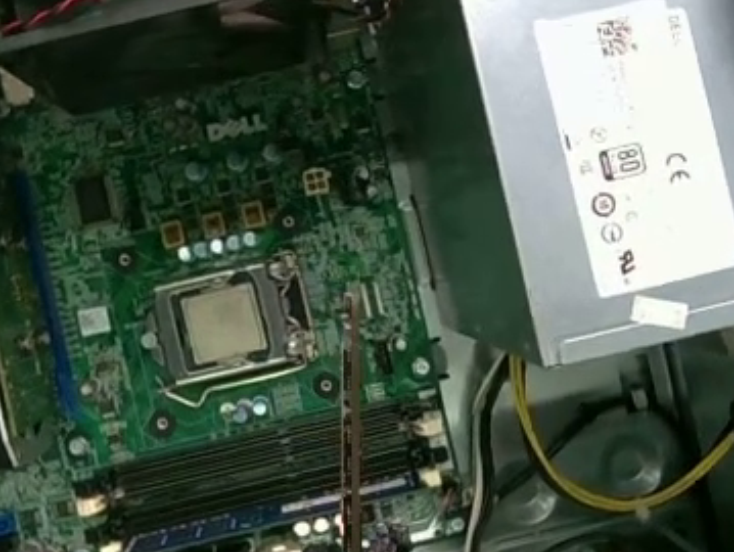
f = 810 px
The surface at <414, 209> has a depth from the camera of 0.369m.
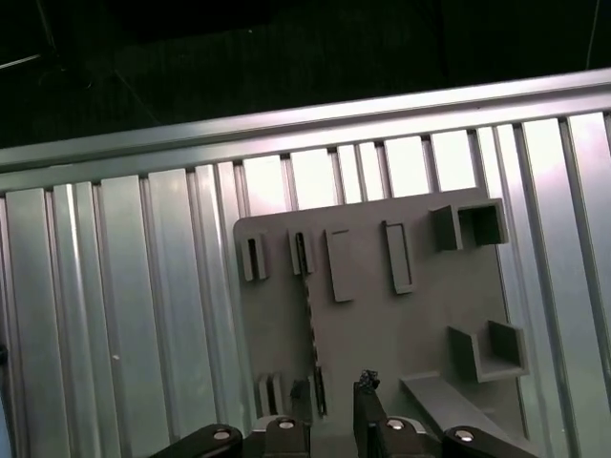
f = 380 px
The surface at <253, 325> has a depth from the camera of 0.300m.
